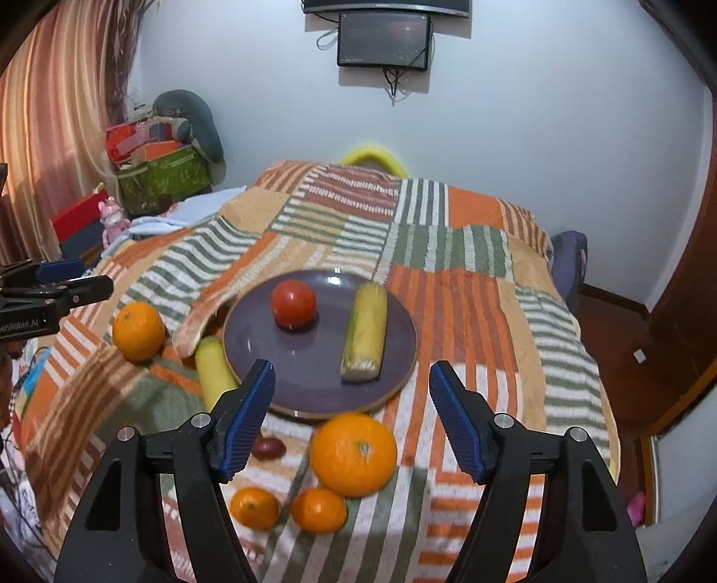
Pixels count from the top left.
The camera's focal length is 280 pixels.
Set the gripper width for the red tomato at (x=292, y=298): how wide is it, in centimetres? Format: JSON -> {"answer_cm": 4.5}
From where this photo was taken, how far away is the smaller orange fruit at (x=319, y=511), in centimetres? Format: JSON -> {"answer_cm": 13.8}
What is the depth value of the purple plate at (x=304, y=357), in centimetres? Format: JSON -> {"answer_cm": 26.1}
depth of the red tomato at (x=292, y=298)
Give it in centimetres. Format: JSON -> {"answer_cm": 26.7}
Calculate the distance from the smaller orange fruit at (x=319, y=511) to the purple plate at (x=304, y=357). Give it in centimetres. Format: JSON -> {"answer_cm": 14.8}
